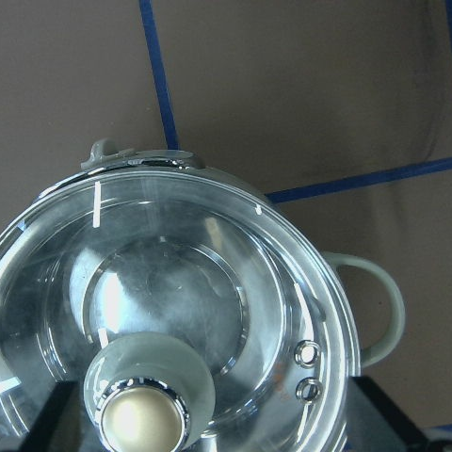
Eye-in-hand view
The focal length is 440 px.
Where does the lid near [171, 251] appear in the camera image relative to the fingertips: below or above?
above
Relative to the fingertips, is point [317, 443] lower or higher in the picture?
lower
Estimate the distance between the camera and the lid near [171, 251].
about 30.8 centimetres
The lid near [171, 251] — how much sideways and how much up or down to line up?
1.6 centimetres to the left, 2.6 centimetres up
